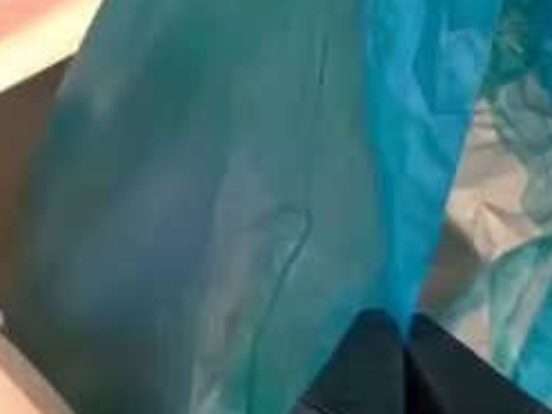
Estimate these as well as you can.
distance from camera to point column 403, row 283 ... 4 inches
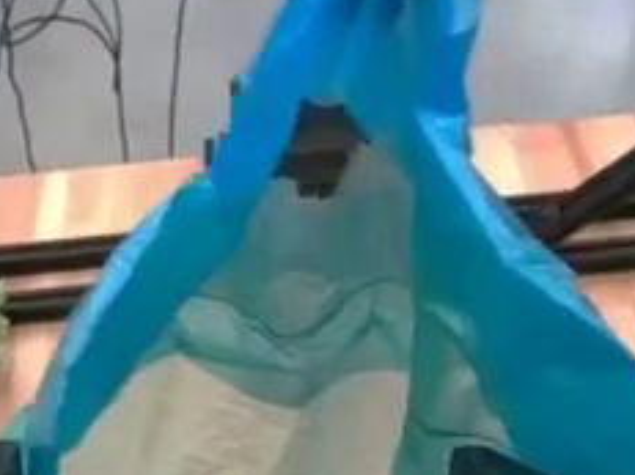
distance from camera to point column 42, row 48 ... 95 inches
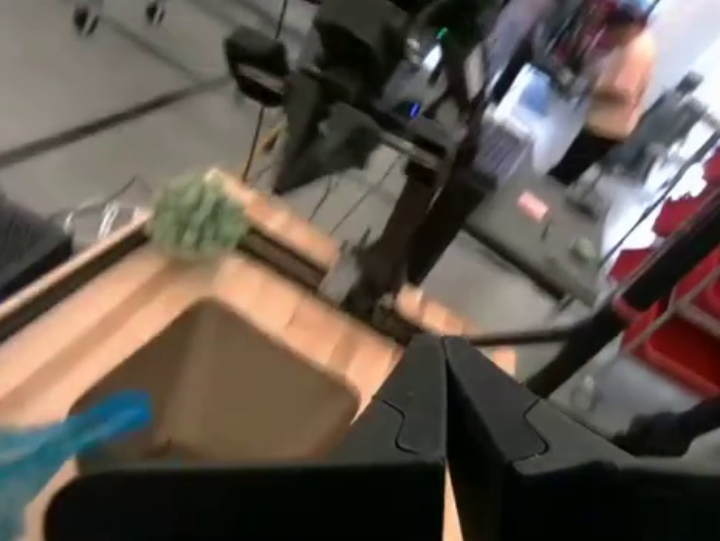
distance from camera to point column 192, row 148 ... 95 inches
